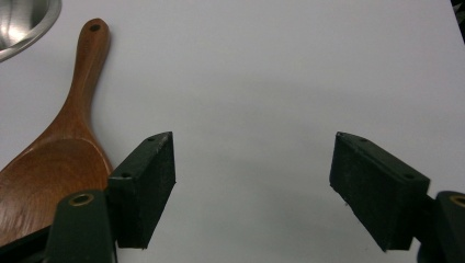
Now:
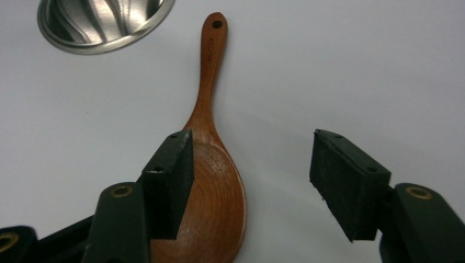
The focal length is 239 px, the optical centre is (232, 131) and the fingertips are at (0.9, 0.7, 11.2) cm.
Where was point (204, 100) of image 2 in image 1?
[74, 96]
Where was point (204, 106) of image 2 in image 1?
[73, 102]
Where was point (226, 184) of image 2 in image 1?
[94, 176]
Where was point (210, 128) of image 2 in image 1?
[77, 122]
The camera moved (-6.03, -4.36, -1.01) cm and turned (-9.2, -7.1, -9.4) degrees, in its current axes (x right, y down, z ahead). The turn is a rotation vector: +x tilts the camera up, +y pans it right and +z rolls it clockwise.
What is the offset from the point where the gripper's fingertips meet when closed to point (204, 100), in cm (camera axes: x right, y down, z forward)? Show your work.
In image 1: (74, 96)
Lens distortion: small
Without the rotation = (74, 96) rotated by (9.2, 7.1, 9.4) degrees = (118, 37)
Parallax in x = 118 − 204 = -86 px
Pixels from centre = 118 − 232 = -114 px
Depth = (focal length × move right − pixels from centre × move ahead) ÷ parallax = (239 × (-6.03) − (-114) × (-1.01)) ÷ (-86) = (-1441.17 − 115.14) ÷ (-86) = -1556.31 ÷ (-86) = 18.1 cm
Right of the camera = (x − centre x) × depth ÷ focal length = (204 − 232) × 18.1 ÷ 239 = -2.1 cm
Down from the camera = (y − centre y) × depth ÷ focal length = (100 − 131) × 18.1 ÷ 239 = -2.3 cm
Offset = (right, down, depth) − fingertips = (-2.1, -2.3, 18.1) − (0.9, 0.7, 11.2) = (-3.0, -3.0, 6.9) cm
Is that point where the fingertips would close? no
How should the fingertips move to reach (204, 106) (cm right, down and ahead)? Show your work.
In image 1: (73, 102)
Lens distortion: small
Without the rotation = (73, 102) rotated by (9.2, 7.1, 9.4) degrees = (117, 43)
Parallax in x = 117 − 204 = -87 px
Pixels from centre = 117 − 232 = -115 px
Depth = (focal length × move right − pixels from centre × move ahead) ÷ parallax = (239 × (-6.03) − (-115) × (-1.01)) ÷ (-87) = (-1441.17 − 116.15) ÷ (-87) = -1557.32 ÷ (-87) = 17.9 cm
Right of the camera = (x − centre x) × depth ÷ focal length = (204 − 232) × 17.9 ÷ 239 = -2.1 cm
Down from the camera = (y − centre y) × depth ÷ focal length = (106 − 131) × 17.9 ÷ 239 = -1.9 cm
Offset = (right, down, depth) − fingertips = (-2.1, -1.9, 17.9) − (0.9, 0.7, 11.2) = (-3.0, -2.6, 6.7) cm
Is that point where the fingertips would close? no
